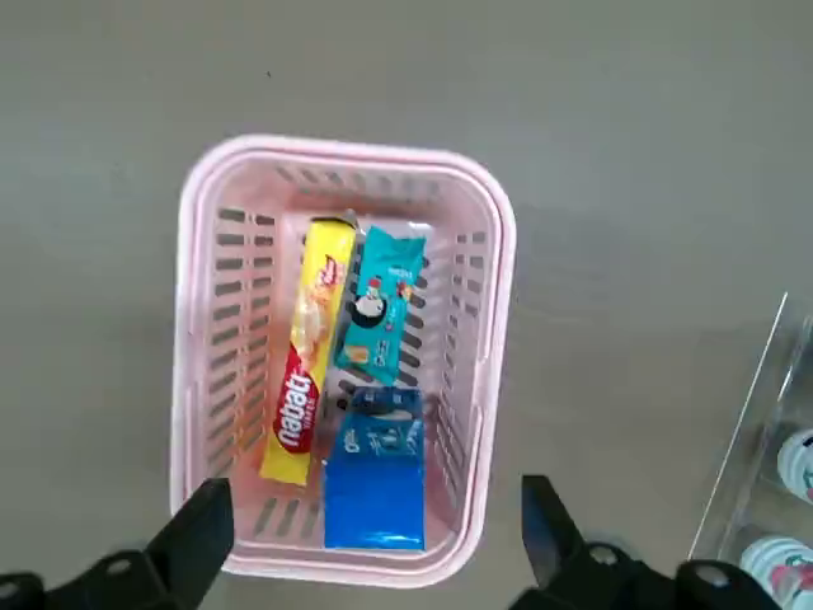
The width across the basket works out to 198 millimetres.
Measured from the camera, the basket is 305 millimetres away.
